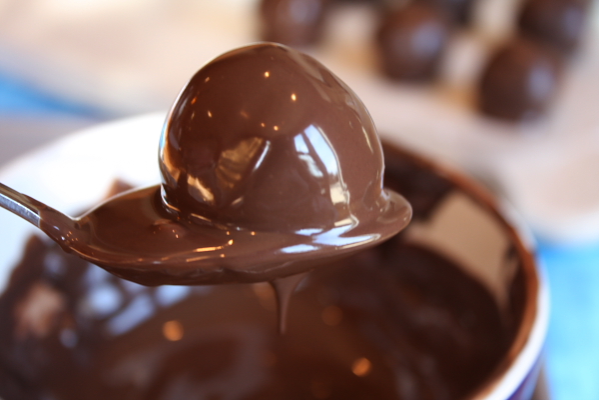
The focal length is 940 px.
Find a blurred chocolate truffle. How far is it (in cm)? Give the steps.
Position in the image: (519, 81)
Opposite edges: (488, 114), (547, 51)
Size in pixels = sqrt((547 - 488)^2 + (114 - 51)^2) = 86 px
Actual size ≈ 3.2 cm
Depth = focal length * actual size / size in pixels = 940 * 3.2 / 86 = 35.0 cm
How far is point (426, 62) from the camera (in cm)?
37.1
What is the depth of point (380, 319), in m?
0.270
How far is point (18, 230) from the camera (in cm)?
23.7
